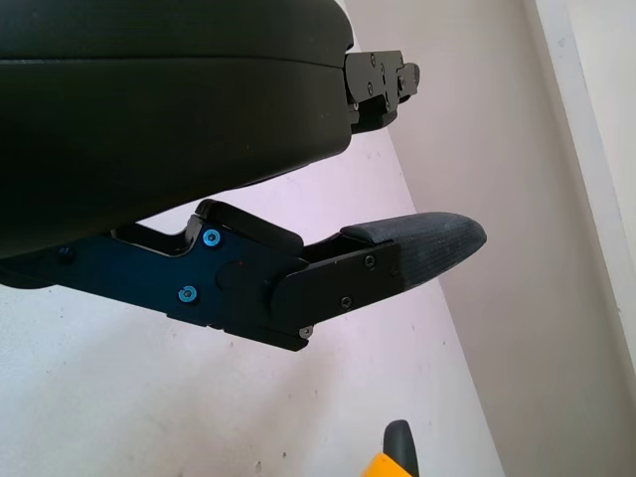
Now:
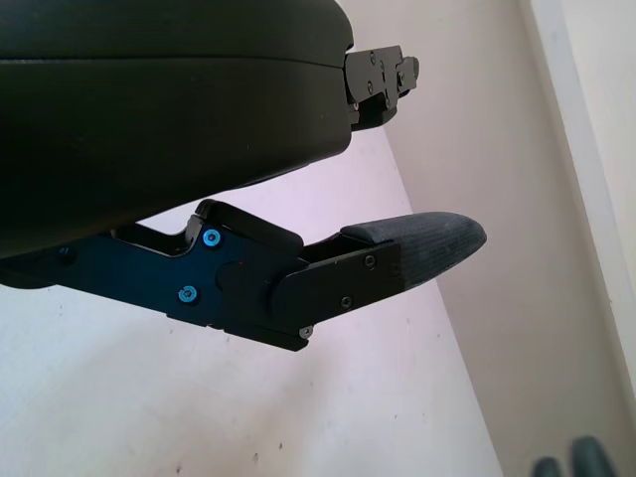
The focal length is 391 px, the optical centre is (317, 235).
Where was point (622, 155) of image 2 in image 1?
[630, 161]
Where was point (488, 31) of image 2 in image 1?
[494, 35]
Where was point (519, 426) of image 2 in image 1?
[524, 435]
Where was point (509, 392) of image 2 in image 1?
[514, 399]
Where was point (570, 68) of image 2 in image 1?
[578, 72]
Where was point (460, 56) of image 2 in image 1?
[466, 60]
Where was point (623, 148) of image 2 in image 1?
[631, 154]
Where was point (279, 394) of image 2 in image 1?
[282, 400]
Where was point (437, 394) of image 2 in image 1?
[441, 401]
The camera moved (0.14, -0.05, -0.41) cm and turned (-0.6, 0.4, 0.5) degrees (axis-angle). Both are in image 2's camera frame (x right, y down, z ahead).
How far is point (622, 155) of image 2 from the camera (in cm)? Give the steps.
Same point in image 1: (630, 161)
Lens distortion: small
Without the rotation = (630, 161) rotated by (0.6, -0.4, -0.5) degrees = (626, 154)
Shift in x = 626 - 622 = 4 px, too small to triangulate
Depth ~ 57.5 cm
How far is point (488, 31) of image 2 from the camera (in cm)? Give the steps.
Same point in image 1: (494, 35)
Lens distortion: small
Without the rotation = (494, 35) rotated by (0.6, -0.4, -0.5) degrees = (490, 29)
Shift in x = 490 - 488 = 2 px, too small to triangulate
Depth ~ 57.1 cm
